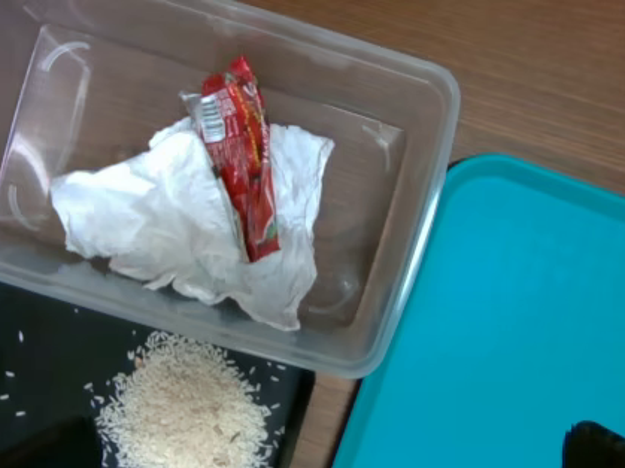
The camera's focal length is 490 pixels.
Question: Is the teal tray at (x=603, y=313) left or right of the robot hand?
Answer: right

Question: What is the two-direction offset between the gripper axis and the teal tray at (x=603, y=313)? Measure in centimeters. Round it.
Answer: right by 21 centimetres; down by 12 centimetres

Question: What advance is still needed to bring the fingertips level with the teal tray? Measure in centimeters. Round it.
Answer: 25 centimetres

